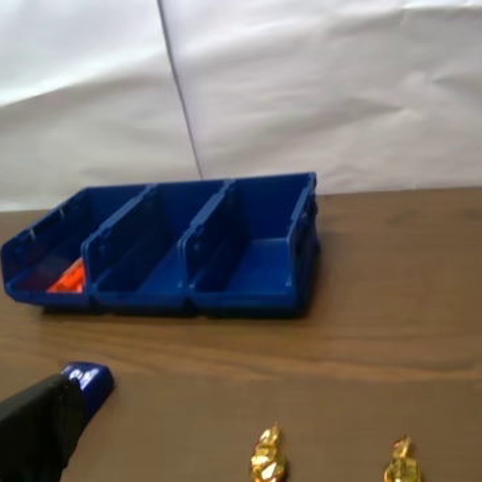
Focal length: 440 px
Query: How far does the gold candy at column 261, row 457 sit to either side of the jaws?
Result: 0.8 in left, approximately.
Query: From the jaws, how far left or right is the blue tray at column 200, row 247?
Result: Probably 3.5 in left.
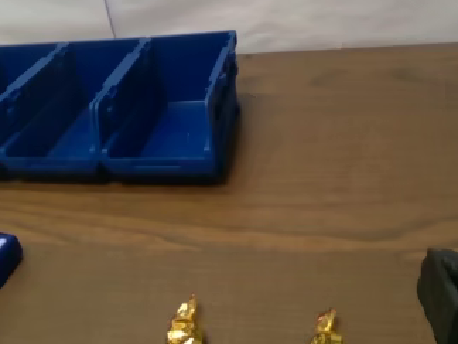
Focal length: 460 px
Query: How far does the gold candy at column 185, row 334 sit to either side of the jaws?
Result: 0.6 in left, approximately.
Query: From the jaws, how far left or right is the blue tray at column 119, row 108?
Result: Probably 3.4 in left.
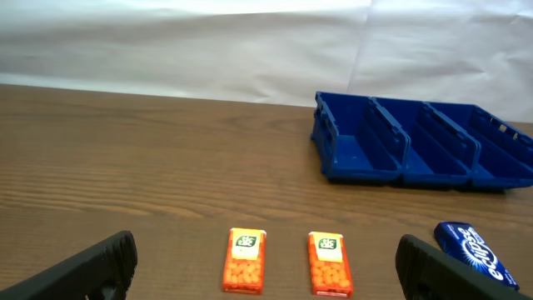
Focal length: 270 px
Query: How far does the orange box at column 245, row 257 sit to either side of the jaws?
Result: 0.9 in left, approximately.
